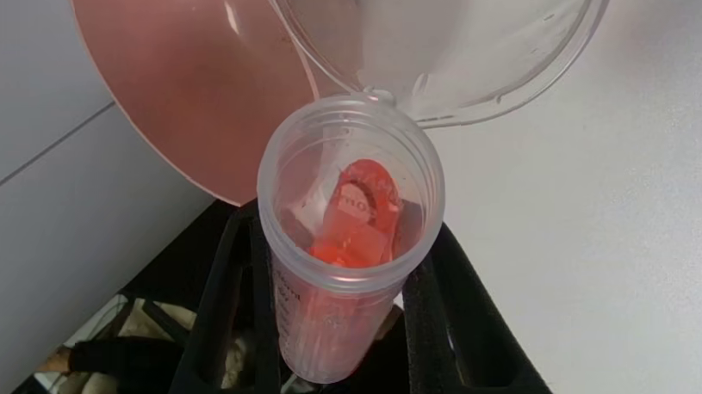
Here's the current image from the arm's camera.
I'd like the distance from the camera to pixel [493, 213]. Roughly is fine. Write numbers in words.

thirty centimetres

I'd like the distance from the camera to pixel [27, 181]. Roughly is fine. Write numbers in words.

forty-one centimetres

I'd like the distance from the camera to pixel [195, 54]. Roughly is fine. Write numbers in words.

thirty-one centimetres

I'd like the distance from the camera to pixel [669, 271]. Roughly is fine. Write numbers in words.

twenty-six centimetres

